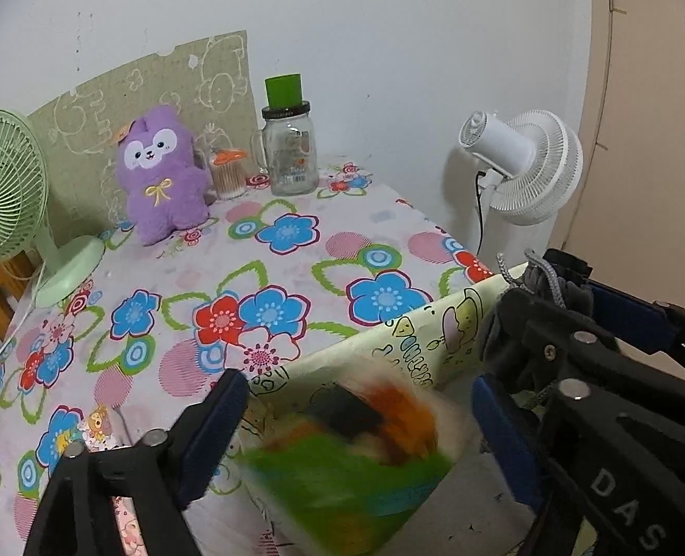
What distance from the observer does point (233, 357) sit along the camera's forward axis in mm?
267

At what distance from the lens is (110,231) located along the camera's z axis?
1.587 ft

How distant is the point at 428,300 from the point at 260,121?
44.9 centimetres

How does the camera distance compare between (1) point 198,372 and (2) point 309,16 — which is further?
(2) point 309,16

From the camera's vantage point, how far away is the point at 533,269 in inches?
4.52

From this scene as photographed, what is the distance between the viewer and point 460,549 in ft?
0.429

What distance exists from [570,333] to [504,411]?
3.3 cm

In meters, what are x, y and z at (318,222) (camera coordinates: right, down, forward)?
(-0.033, -0.075, 0.424)

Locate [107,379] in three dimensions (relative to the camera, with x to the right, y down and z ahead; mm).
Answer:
(-243, 101, 249)

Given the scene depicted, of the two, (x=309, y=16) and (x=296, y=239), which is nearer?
(x=296, y=239)

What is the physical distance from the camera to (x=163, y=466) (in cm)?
6.2

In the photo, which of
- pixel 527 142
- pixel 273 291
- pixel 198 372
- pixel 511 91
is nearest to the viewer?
pixel 198 372

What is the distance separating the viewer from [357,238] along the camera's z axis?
1.274 ft

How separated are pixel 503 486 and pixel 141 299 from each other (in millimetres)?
409

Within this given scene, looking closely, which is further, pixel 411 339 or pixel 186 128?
pixel 186 128

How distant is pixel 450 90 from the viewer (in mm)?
623

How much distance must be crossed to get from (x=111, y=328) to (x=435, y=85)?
0.750 m

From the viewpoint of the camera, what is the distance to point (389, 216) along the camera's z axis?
1.391ft

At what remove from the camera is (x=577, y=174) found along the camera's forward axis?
0.499 meters

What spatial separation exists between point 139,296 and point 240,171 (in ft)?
0.872

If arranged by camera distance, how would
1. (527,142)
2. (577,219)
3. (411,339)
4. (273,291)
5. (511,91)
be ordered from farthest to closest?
1. (577,219)
2. (511,91)
3. (527,142)
4. (273,291)
5. (411,339)

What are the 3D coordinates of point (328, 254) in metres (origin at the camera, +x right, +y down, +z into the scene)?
(-0.016, -0.027, 0.368)

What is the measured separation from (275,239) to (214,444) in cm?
33.9
